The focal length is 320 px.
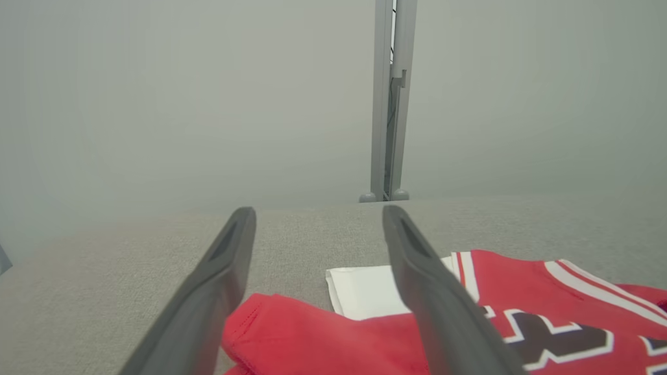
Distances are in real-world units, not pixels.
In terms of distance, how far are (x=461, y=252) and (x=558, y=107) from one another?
0.569 metres

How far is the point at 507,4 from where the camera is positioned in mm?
586

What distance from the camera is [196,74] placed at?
1.989ft

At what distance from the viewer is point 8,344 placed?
9.25 inches

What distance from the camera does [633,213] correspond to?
38.2 cm

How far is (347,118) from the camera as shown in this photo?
2.167ft

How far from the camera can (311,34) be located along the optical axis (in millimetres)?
587

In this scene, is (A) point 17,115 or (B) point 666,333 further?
(A) point 17,115

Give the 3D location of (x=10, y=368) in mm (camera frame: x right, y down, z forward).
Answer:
(-241, 135, 214)

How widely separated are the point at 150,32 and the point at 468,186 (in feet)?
2.415

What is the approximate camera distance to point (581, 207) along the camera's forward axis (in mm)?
401

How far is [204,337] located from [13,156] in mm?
912

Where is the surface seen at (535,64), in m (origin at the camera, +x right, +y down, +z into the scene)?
(0.402, -0.245, 0.635)

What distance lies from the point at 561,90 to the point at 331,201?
0.537 metres

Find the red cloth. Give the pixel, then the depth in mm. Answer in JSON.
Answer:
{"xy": [324, 348], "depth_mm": 166}

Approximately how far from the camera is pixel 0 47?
22.15 inches

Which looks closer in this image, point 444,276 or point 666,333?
point 444,276
